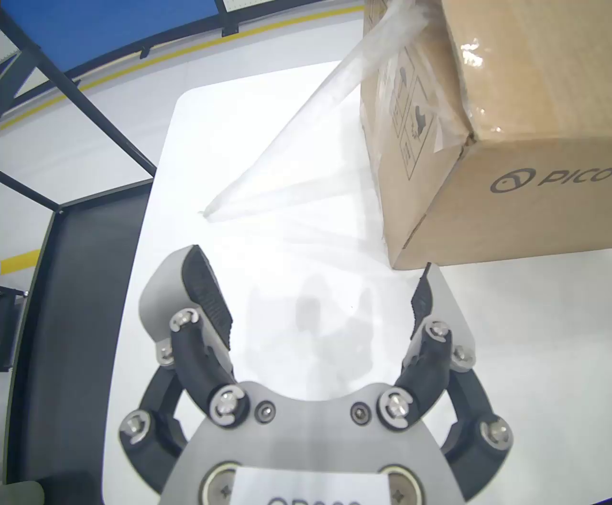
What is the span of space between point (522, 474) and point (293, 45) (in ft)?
6.95

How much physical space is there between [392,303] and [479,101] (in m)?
0.17

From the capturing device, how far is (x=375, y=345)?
0.21 m

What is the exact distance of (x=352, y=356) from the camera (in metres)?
0.21

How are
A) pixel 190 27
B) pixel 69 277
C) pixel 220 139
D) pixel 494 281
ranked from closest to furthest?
pixel 494 281, pixel 220 139, pixel 69 277, pixel 190 27

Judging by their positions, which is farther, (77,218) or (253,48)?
(253,48)

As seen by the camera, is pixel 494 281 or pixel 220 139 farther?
pixel 220 139

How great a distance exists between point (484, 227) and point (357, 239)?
0.384ft

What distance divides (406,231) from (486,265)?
0.12 m

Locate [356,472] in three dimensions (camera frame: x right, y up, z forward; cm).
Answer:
(1.0, -5.0, 4.9)

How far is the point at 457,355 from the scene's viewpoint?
7.9 cm

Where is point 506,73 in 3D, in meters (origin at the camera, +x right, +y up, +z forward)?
(0.081, 0.075, 0.086)

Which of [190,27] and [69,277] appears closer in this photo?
[69,277]

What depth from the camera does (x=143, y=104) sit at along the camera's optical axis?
1428 millimetres

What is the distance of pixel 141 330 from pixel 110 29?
2.50m

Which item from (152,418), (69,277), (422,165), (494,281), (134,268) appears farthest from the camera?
(69,277)

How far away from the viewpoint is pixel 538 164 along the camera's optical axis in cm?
9.5

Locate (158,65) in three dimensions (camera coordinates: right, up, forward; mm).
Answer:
(-1149, 1407, 1605)

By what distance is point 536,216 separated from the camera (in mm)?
139

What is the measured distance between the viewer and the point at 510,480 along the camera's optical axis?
15.4 centimetres

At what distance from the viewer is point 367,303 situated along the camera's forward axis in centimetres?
22.1

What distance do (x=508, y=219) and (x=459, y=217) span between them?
3.6 centimetres

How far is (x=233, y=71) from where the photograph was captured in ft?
4.83
